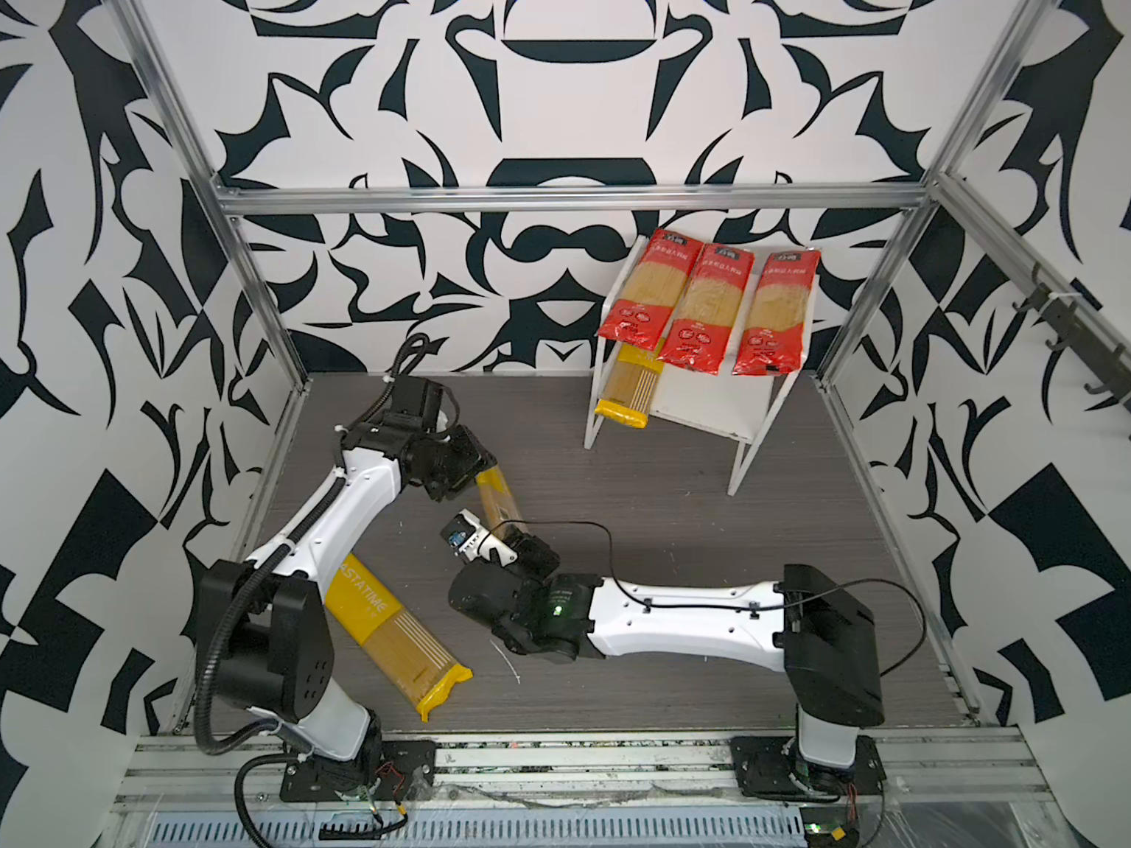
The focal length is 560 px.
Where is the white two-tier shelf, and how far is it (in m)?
(633, 385), 0.971 m
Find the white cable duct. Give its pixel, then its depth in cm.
(751, 824), 72.0 cm
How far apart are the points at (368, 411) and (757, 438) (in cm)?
61.0
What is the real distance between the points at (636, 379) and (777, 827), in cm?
67.1
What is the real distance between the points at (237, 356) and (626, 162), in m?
0.79
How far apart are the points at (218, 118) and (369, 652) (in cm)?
86.0
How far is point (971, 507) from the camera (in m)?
0.88
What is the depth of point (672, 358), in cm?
78.2
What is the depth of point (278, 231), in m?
1.01
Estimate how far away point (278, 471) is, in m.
1.12
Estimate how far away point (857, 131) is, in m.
0.90
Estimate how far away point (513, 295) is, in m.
1.14
